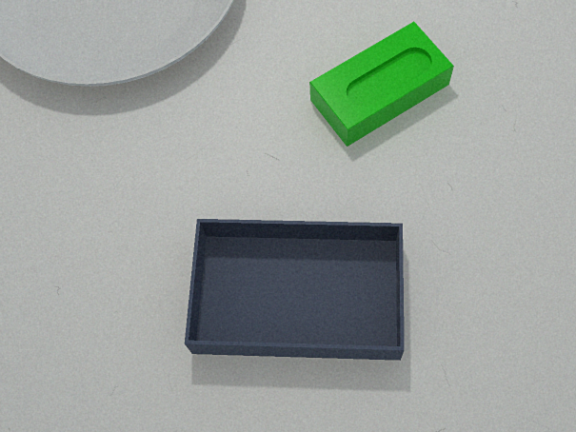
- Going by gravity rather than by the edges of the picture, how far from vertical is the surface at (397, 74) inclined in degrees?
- About 90 degrees.
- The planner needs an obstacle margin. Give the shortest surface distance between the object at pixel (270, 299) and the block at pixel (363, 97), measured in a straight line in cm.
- About 6 cm.
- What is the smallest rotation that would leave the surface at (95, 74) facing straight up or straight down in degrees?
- About 25 degrees.
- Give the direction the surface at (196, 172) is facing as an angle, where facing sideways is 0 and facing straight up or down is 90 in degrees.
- About 90 degrees.
